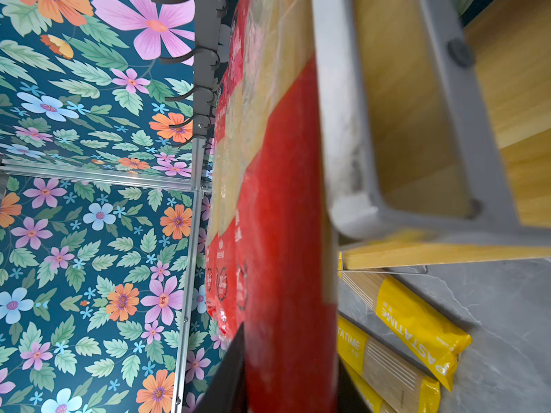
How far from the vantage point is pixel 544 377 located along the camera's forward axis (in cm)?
25.8

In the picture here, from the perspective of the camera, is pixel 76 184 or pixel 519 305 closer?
pixel 519 305

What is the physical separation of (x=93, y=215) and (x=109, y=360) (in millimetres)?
424

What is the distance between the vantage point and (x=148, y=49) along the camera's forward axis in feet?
1.175

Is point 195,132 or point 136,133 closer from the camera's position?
point 195,132

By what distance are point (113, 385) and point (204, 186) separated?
0.861 meters

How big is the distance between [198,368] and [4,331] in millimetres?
532

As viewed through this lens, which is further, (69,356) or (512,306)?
(69,356)

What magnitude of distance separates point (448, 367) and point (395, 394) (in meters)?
0.378

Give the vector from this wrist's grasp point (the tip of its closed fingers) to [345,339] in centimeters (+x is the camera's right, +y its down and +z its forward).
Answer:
(16.3, 24.3, 45.1)

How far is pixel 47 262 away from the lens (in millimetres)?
718

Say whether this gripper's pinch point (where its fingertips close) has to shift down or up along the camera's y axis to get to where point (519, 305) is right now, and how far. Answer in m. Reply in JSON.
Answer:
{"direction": "down", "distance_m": 0.067}

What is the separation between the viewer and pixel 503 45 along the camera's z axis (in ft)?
0.585

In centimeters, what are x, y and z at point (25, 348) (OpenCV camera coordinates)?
(-68.7, 36.5, 66.6)

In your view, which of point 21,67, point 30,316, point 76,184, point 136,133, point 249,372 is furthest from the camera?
point 76,184

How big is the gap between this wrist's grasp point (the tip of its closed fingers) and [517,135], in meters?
0.216

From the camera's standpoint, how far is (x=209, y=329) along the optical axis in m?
0.828

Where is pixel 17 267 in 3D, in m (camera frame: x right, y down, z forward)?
(-0.748, 0.165, 0.696)

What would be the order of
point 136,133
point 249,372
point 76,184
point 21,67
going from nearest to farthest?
point 249,372, point 21,67, point 136,133, point 76,184

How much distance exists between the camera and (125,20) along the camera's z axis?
12.42 inches

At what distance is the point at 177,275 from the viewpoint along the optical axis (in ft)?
2.715

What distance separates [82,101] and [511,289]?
0.760 m

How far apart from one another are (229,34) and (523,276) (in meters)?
0.492

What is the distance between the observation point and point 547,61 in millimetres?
153

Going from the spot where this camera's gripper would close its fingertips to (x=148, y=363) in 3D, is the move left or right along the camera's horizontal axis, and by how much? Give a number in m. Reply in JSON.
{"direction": "left", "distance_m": 0.047}

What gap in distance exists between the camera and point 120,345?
0.733m

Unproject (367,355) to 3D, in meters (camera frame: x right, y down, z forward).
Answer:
(0.034, 0.051, 0.085)
